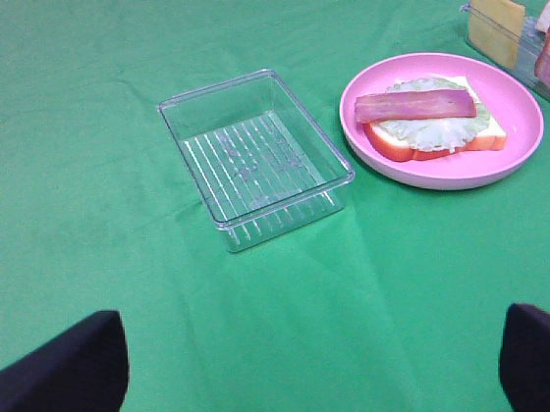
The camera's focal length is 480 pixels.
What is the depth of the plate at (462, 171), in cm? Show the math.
Physical span: about 20.8 cm
Opposite edges: (341, 121), (543, 121)
Span in pixels = 543 - 341 = 202 px
Distance = focal length * physical span / span in pixels = 480 * 20.8 / 202 = 49.4 cm
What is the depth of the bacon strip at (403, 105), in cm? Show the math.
Physical span: about 12.5 cm
Opposite edges: (356, 108), (473, 102)
Span in pixels = sqrt((473 - 356)^2 + (108 - 102)^2) = 117 px
Distance = focal length * physical span / span in pixels = 480 * 12.5 / 117 = 51.3 cm
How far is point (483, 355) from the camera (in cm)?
37.3
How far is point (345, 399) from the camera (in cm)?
35.4
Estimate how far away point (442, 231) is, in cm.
45.0
